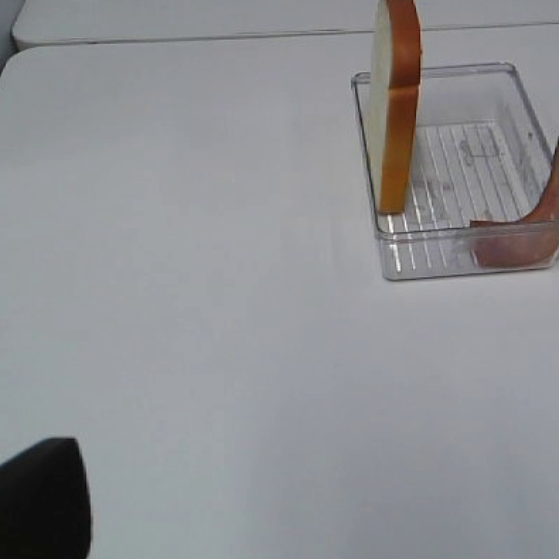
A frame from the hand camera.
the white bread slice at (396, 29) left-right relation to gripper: right
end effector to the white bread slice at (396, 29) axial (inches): 15
